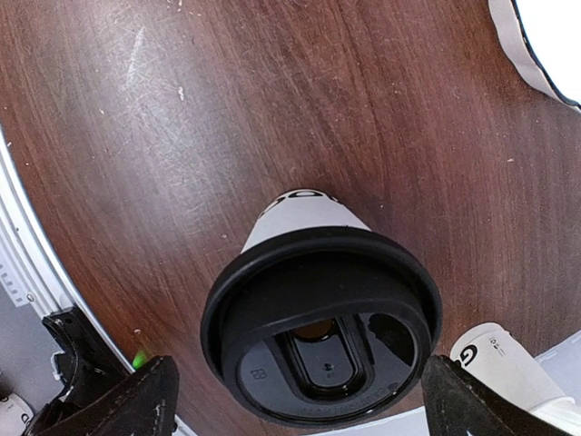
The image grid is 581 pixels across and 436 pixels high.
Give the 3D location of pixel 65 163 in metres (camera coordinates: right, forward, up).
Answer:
(-0.181, 0.194, 0.041)

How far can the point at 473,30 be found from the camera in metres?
0.156

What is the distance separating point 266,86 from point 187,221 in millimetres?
106

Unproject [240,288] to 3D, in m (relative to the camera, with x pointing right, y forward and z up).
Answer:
(-0.017, 0.095, -0.023)

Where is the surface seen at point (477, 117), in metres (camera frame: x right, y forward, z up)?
(0.124, 0.176, 0.066)

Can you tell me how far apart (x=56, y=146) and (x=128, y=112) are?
77mm

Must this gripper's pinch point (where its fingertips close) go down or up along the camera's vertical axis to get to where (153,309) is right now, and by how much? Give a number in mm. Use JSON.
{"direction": "down", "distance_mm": 26}

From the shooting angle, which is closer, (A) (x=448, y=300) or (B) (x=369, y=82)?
(B) (x=369, y=82)

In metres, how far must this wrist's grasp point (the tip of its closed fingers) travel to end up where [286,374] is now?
0.007

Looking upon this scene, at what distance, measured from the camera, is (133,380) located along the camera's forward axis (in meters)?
0.073

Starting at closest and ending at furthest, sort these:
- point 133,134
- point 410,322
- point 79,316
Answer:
point 410,322
point 133,134
point 79,316

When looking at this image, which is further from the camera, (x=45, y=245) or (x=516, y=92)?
(x=45, y=245)

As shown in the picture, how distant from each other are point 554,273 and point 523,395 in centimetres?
13.2

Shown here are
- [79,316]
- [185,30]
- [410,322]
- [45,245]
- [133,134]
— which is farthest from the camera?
[79,316]

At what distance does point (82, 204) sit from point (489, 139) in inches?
12.19

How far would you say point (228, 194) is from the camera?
0.658ft

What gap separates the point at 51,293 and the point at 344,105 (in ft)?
1.060

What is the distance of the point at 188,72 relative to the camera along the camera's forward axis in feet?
0.566

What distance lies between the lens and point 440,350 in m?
0.247

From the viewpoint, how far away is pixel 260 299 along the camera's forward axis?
3.39 inches

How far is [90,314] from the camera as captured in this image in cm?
24.6

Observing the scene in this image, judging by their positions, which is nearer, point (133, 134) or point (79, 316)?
point (133, 134)

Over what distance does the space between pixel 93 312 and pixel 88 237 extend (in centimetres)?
8.4

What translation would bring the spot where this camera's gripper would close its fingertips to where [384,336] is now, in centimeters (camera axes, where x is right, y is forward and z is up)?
(2.6, -0.5, 1.8)

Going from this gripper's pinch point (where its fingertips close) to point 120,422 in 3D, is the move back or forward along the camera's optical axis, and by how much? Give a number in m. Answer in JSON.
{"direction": "back", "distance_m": 0.034}

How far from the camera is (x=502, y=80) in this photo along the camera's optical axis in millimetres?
166

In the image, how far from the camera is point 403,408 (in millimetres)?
282
